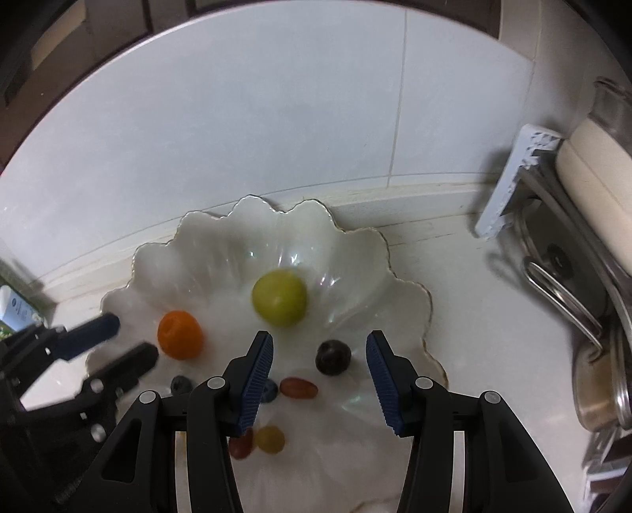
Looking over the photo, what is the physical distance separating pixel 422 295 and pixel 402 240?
0.13m

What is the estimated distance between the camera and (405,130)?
0.658 feet

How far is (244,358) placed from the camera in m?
0.10

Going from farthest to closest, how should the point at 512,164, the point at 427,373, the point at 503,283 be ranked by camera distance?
the point at 503,283
the point at 512,164
the point at 427,373

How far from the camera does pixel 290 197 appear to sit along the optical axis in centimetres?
24.4

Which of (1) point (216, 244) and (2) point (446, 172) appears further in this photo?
(2) point (446, 172)

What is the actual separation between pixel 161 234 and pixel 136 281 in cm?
6.8

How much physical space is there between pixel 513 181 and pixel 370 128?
15.8 centimetres

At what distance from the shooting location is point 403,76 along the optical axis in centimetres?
15.1

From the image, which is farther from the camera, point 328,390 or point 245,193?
point 245,193

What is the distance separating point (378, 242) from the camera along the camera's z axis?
0.19 m

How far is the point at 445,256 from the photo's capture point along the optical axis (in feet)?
0.86

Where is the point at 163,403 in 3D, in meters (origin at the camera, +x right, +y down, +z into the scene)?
(-0.056, 0.048, 0.065)

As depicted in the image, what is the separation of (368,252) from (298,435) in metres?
0.16

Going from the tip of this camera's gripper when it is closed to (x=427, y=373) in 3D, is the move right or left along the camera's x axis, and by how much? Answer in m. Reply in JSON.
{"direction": "right", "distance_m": 0.067}

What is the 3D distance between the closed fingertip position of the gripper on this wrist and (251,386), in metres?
0.06

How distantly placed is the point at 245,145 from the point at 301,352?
18.7 cm

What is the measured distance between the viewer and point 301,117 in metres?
0.17

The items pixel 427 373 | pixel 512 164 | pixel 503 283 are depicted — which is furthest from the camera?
pixel 503 283

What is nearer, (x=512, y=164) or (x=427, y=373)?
(x=427, y=373)

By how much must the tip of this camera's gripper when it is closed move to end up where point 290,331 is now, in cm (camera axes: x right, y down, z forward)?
(-2.7, 1.7, 8.2)

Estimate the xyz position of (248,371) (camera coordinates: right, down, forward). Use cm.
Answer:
(-2.8, 3.9, 8.7)

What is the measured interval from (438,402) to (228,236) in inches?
8.67

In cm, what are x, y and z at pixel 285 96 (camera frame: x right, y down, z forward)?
(-2.7, -14.0, 15.6)

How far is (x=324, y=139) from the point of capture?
0.649 ft

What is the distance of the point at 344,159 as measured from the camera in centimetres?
22.1

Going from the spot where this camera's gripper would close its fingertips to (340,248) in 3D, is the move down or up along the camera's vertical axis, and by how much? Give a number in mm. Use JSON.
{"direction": "up", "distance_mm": 56}
